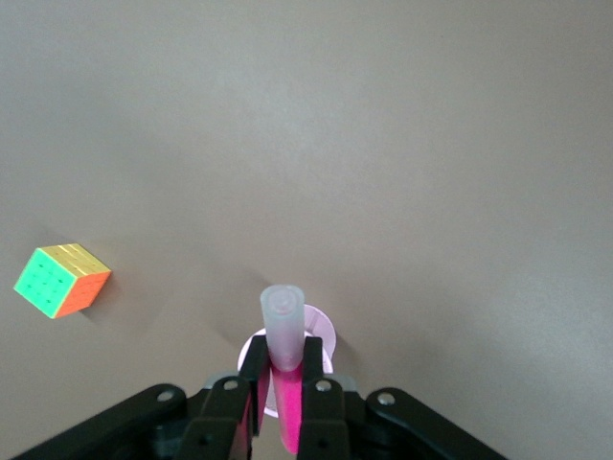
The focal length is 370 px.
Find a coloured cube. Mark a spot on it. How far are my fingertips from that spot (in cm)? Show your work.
Where the fingertips would meet: pixel (285, 374), depth ≈ 16.4 cm
Coloured cube: pixel (62, 278), depth ≈ 41.2 cm
Ahead = object depth − fingertip depth = 41.2 − 16.4 = 24.8 cm
Right of the fingertips ≈ -26.5 cm
Down from the fingertips ≈ -1.3 cm
Straight-line distance = √(ahead² + right² + down²) = √(24.8² + (-26.5)² + (-1.3)²) = 36.3 cm
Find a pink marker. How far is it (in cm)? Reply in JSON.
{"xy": [282, 301], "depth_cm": 13.5}
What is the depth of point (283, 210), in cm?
43.1
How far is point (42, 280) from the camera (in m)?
0.41
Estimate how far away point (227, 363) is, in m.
0.45
